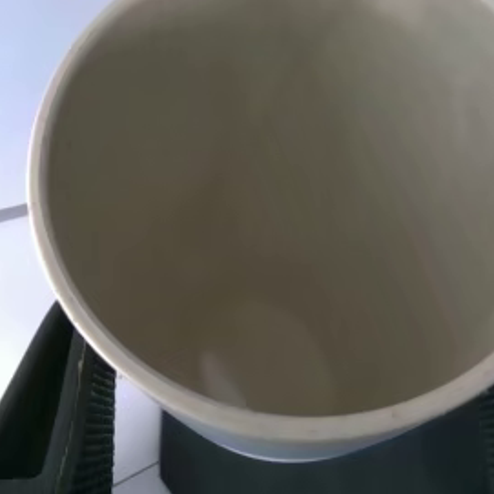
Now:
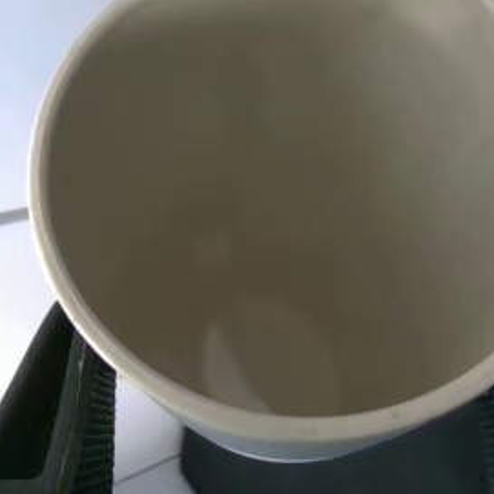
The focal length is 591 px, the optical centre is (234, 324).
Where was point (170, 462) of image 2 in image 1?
[151, 469]
